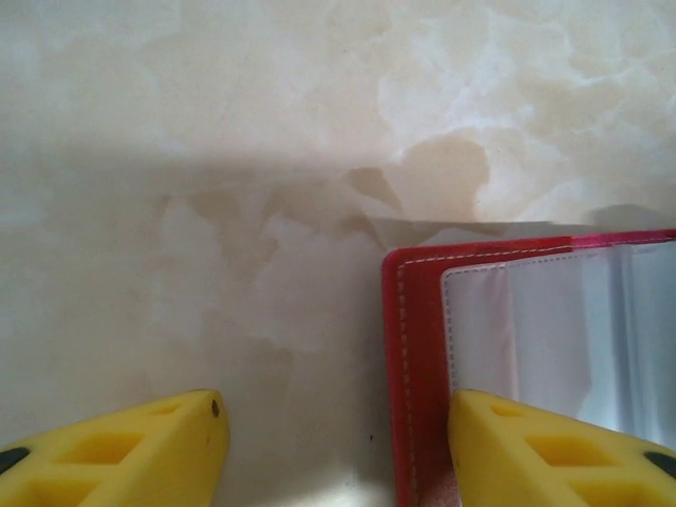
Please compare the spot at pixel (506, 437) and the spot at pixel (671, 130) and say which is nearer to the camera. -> the spot at pixel (506, 437)
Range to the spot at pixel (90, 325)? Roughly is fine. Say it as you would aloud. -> eight centimetres
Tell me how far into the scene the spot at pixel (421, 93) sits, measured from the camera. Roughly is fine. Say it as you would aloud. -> ten centimetres
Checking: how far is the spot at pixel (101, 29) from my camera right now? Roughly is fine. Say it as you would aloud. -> eight centimetres
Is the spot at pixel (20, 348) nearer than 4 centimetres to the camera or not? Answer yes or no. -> no
